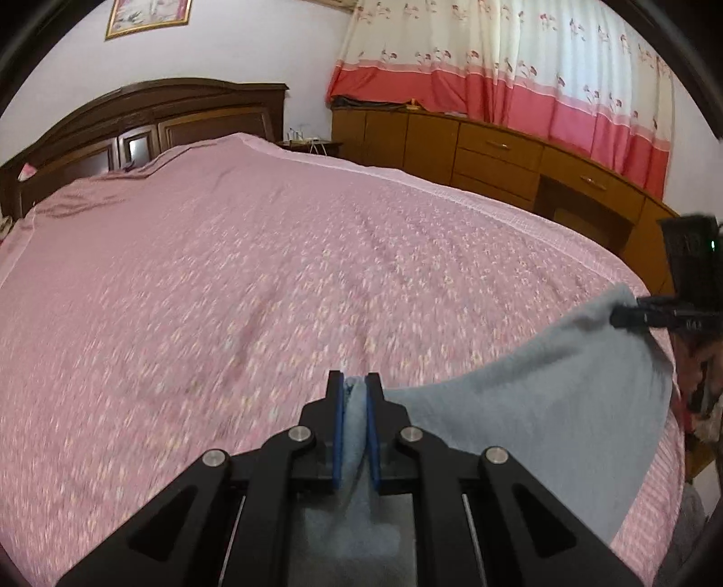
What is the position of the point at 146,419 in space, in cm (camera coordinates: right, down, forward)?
(-13.8, 7.5, 14.0)

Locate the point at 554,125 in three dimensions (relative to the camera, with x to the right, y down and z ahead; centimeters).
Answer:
(115.4, -103.5, 99.2)

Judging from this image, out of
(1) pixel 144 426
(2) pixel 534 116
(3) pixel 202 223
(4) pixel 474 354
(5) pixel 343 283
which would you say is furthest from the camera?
(2) pixel 534 116

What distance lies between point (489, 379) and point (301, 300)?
166 millimetres

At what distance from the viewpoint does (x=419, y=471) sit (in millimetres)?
64

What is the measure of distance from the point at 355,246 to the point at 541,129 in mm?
1567

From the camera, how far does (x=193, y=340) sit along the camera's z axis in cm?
20.0

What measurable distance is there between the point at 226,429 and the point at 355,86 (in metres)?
2.10

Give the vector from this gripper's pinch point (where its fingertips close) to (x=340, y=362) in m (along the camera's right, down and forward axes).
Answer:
(-0.006, 0.003, 0.059)

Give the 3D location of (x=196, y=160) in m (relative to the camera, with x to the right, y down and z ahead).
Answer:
(-0.618, -0.595, 0.879)

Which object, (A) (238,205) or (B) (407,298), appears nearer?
(B) (407,298)

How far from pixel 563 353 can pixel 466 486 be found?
0.534 ft

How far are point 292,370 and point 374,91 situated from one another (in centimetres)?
195.1

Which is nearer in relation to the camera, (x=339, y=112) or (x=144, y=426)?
(x=144, y=426)

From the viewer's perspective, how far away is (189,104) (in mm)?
1041

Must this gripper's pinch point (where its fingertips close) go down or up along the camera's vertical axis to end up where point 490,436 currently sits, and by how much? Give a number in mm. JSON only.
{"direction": "down", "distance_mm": 30}

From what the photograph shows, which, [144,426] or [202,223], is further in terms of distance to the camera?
[202,223]

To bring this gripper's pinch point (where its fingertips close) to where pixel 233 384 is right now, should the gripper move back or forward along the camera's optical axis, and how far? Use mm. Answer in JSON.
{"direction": "forward", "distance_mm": 42}

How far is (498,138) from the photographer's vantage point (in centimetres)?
107.0

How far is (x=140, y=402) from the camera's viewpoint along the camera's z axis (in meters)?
0.15

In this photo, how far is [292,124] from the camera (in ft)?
5.19

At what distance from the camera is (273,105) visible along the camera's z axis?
1.38 metres

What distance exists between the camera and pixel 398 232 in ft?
1.16

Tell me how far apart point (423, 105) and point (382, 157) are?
453mm

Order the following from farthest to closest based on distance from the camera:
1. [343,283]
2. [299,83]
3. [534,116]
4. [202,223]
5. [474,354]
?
[299,83] → [534,116] → [202,223] → [343,283] → [474,354]

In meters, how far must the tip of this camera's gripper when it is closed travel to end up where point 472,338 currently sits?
0.12

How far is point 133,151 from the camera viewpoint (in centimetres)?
95.0
